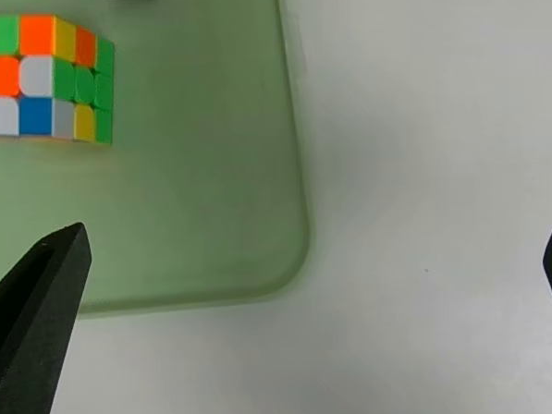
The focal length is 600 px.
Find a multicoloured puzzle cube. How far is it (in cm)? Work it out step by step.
Position in the image: (33, 62)
Opposite edges: (32, 136), (34, 14)
Span in pixels = sqrt((34 - 32)^2 + (136 - 14)^2) = 122 px
Actual span: about 5.5 cm
Distance = focal length * actual span / span in pixels = 600 * 5.5 / 122 = 27.0 cm
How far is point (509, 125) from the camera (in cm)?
28.7
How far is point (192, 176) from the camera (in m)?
0.328
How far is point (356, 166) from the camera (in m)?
0.307
